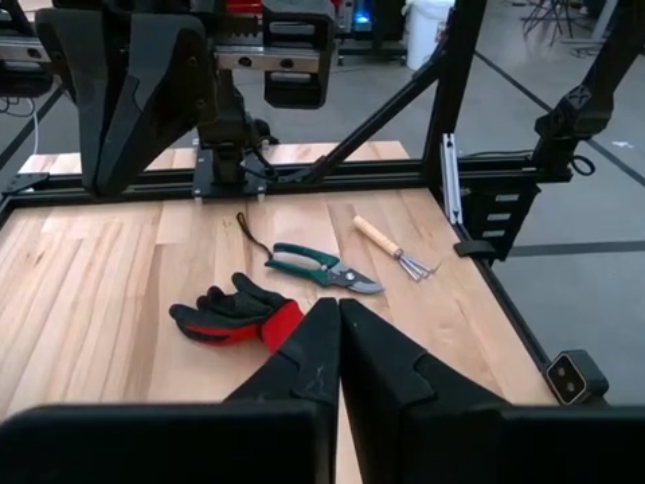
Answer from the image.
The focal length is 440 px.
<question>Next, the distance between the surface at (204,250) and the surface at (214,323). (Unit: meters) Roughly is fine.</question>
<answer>Roughly 0.19 m.</answer>
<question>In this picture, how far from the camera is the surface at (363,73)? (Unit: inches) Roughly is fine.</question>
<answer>153 in, roughly.</answer>
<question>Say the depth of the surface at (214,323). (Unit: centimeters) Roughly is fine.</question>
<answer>Roughly 48 cm from the viewpoint.</answer>
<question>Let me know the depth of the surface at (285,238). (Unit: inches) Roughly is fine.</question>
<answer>27 in, roughly.</answer>
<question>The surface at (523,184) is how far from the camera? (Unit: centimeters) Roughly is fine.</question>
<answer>Around 84 cm.</answer>
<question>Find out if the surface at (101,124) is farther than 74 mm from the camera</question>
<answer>yep</answer>
